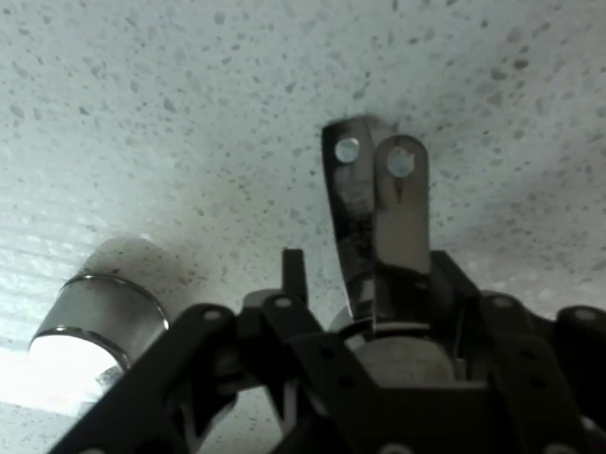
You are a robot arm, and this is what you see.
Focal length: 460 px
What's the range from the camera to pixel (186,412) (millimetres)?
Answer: 97 mm
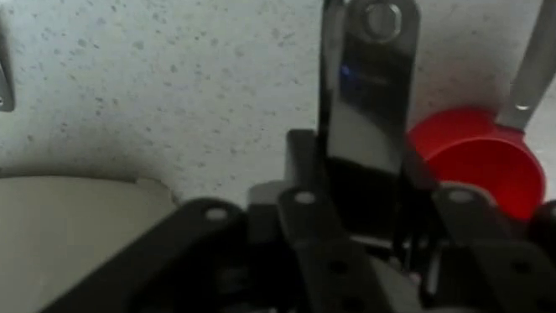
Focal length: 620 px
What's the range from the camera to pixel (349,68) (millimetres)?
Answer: 151 mm
